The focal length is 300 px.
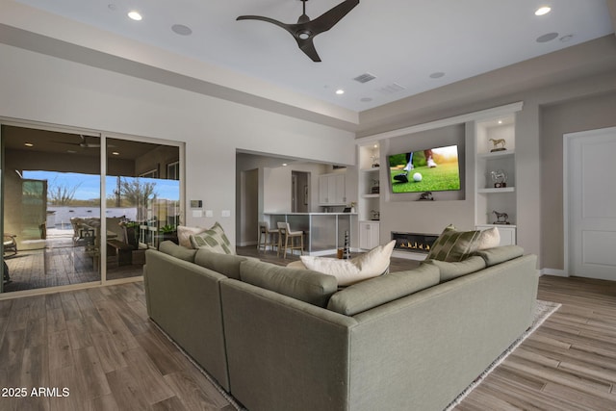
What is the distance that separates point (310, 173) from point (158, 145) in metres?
5.69

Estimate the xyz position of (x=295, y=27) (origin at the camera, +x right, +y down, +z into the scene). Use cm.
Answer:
(-14, -187, 318)

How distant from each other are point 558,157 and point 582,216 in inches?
40.0

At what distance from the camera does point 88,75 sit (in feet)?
13.5

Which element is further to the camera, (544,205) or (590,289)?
(544,205)

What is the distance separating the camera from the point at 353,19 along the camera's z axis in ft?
11.8

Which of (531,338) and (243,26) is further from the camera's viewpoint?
(243,26)

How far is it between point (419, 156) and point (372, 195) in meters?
1.55

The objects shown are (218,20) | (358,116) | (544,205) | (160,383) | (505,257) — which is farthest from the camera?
(358,116)

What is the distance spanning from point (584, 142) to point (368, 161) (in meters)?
4.23

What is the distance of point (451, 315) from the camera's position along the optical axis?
1.58 m

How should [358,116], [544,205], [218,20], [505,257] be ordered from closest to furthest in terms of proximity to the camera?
[505,257] → [218,20] → [544,205] → [358,116]

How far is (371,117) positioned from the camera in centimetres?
683

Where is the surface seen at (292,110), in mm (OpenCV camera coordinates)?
(-313, -1881, 5984)

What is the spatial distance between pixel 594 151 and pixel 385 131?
147 inches

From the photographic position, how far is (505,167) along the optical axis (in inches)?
225

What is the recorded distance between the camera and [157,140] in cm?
477

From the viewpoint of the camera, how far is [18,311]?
3264mm

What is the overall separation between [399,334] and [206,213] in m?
4.52

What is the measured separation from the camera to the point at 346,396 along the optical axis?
107cm

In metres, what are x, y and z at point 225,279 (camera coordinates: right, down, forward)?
(-0.48, 0.43, 1.76)

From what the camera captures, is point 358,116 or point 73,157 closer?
point 73,157

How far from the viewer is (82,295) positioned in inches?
154
